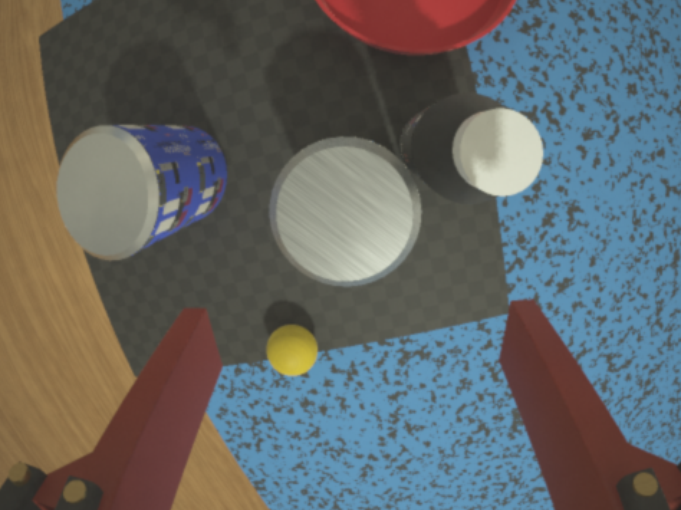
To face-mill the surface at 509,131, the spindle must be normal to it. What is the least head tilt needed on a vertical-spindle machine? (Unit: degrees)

0

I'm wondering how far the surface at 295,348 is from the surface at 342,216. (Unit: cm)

15

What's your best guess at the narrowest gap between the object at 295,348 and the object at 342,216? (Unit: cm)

8

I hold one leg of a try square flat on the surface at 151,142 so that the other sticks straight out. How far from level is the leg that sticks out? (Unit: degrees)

0

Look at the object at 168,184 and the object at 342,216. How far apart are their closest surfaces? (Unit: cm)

6

